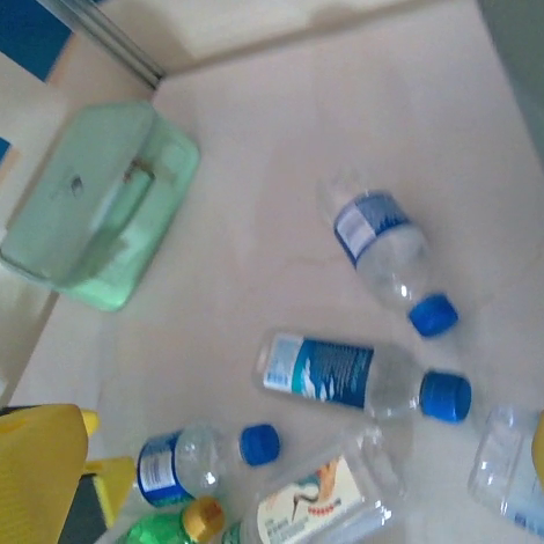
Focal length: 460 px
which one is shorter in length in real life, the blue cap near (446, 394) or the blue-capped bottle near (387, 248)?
the blue cap
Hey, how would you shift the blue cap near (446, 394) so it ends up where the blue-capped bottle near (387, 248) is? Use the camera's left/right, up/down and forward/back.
left 2.6 centimetres / up 8.9 centimetres / forward 5.1 centimetres
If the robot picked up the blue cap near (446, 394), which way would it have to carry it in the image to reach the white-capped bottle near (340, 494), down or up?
down
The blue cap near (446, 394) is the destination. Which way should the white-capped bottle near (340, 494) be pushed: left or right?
right
